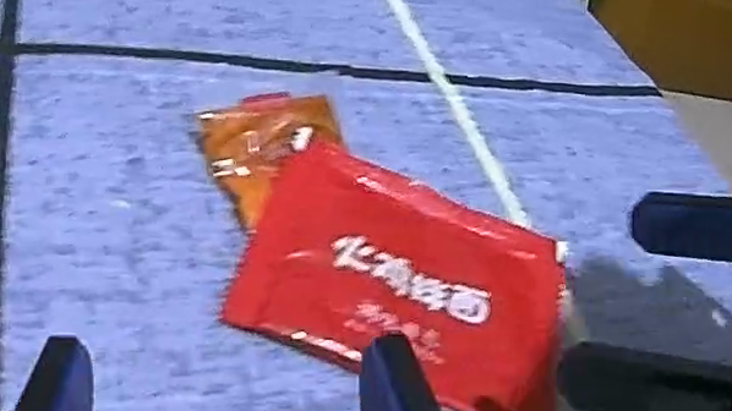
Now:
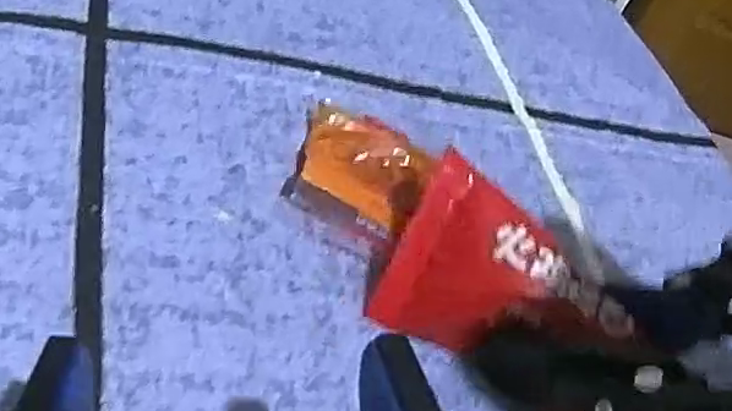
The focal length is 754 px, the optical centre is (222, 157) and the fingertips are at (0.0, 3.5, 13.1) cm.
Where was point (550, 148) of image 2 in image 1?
[471, 112]
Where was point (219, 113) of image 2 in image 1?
[122, 110]
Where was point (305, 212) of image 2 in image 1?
[206, 194]
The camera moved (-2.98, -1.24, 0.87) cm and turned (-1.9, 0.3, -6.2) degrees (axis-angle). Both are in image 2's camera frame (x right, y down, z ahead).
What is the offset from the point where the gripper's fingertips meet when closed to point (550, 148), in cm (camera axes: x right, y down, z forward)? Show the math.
Match in image 1: (471, 112)
Lens distortion: too large to triangulate
Estimated depth ~ 26.6 cm
Right of the camera ~ 12.4 cm
Down from the camera ~ -0.3 cm
Offset = (right, down, depth) - fingertips = (12.4, -0.3, 26.6) - (0.0, 3.5, 13.1) = (12.4, -3.8, 13.5) cm
Between the fingers? no
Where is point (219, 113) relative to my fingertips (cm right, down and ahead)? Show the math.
Match in image 1: (122, 110)
Lens distortion: small
Without the rotation = (122, 110) rotated by (1.9, -0.3, 6.2) degrees = (125, 74)
Disparity in x = 125 - 219 = -94 px
Pixels from centre = 125 - 222 = -97 px
Depth = (focal length * move right - pixels from centre * move ahead) / disparity = (754 * (-2.98) - (-97) * 0.87) / (-94) = (-2246.92 - (-84.39)) / (-94) = -2162.53 / (-94) = 23.0 cm
Right of the camera = (x - centre x) * depth / focal length = (219 - 222) * 23.0 / 754 = -0.1 cm
Down from the camera = (y - centre y) * depth / focal length = (113 - 157) * 23.0 / 754 = -1.3 cm
Offset = (right, down, depth) - fingertips = (-0.1, -1.3, 23.0) - (0.0, 3.5, 13.1) = (-0.1, -4.8, 9.9) cm
Between the fingers? no
